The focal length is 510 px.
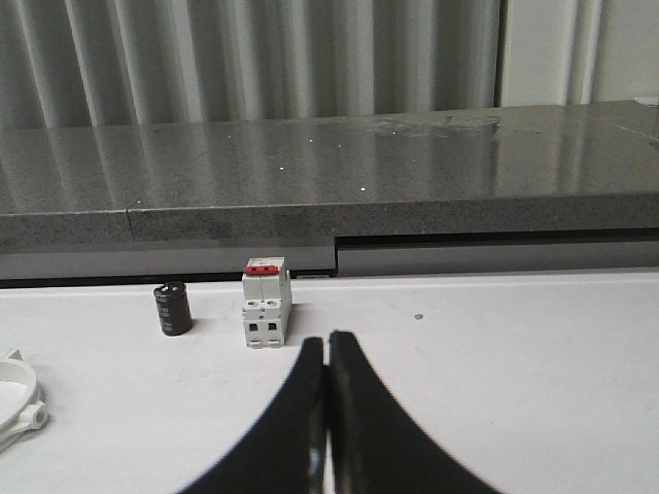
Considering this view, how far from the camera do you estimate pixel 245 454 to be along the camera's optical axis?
0.228 feet

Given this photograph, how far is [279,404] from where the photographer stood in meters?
0.084

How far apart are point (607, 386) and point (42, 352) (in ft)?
1.633

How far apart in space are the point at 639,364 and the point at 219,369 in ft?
1.150

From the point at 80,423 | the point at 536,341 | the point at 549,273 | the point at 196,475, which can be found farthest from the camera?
the point at 549,273

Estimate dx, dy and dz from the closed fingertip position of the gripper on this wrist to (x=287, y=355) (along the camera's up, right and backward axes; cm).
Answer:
(-7.7, -3.8, -34.3)

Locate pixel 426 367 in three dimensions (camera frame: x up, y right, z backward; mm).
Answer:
(-113, 85, -431)

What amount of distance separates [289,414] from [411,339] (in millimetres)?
405

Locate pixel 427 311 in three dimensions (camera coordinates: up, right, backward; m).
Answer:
(-0.077, 0.103, -0.514)

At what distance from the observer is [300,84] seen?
41.69 inches

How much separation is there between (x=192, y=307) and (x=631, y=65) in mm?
976

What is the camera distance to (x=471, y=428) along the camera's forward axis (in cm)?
36.5

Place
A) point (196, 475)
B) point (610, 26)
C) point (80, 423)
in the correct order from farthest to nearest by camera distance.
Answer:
point (610, 26), point (80, 423), point (196, 475)

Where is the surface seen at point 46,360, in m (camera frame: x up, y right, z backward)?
(-0.117, -0.260, -0.477)

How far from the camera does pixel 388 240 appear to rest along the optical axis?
0.592 metres

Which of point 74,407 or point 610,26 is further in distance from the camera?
point 610,26

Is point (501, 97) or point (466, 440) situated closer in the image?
point (466, 440)

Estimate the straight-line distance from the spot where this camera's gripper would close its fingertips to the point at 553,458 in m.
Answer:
0.287

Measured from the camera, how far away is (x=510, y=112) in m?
0.998

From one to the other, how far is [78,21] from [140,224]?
689 mm

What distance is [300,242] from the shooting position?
581mm

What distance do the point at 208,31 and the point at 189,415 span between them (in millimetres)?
860

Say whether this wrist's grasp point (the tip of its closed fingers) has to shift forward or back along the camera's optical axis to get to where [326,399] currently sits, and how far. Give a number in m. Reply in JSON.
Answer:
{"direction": "back", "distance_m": 0.030}

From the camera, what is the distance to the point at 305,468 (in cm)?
6.5

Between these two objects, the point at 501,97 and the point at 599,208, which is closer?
the point at 599,208

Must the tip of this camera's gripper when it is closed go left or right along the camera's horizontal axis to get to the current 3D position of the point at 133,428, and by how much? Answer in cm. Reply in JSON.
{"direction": "left", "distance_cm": 14.9}

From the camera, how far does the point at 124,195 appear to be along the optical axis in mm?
622
